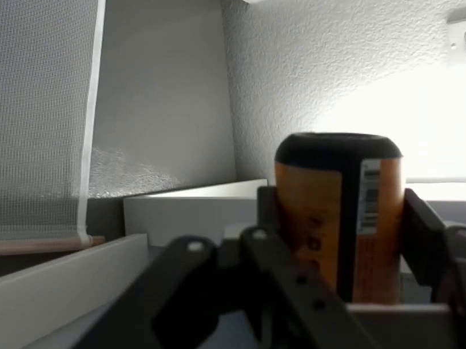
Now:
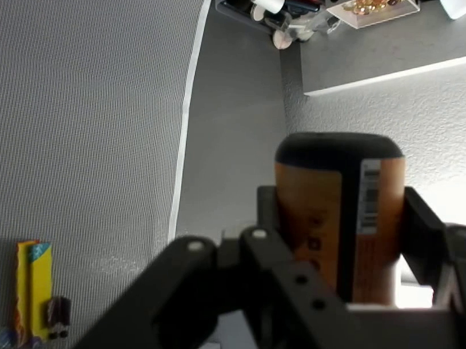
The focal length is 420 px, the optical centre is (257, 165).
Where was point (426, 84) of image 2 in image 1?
out of view
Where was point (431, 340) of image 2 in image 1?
on the gripper
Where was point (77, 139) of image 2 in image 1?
out of view
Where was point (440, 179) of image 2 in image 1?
[377, 78]
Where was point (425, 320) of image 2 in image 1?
on the gripper
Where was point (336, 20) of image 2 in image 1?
out of view
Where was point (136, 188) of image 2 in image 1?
[45, 62]
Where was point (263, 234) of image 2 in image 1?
on the gripper
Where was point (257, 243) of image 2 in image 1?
on the gripper
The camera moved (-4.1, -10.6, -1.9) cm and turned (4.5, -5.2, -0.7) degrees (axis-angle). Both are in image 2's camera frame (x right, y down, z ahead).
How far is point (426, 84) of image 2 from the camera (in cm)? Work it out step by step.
In image 1: out of view, so can't triangulate
Depth ≈ 68.5 cm
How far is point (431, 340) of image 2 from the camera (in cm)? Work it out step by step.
In image 1: it moves with the camera, so can't triangulate
Depth ≈ 8.7 cm
